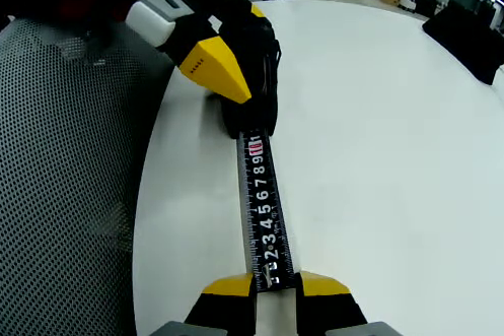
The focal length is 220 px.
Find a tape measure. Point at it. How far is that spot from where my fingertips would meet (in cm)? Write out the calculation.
Where the fingertips would meet: pixel (276, 271), depth ≈ 12.5 cm
Tape measure: pixel (267, 241), depth ≈ 12.5 cm
Forward = object depth − fingertip depth = 12.5 − 12.5 = 0.0 cm
Right of the fingertips ≈ -0.6 cm
Down from the fingertips ≈ -2.1 cm
Total distance = √(forward² + right² + down²) = √(0.0² + (-0.6)² + (-2.1)²) = 2.2 cm
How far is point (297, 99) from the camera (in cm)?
20.1
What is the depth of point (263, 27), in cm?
12.5
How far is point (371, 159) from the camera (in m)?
0.16
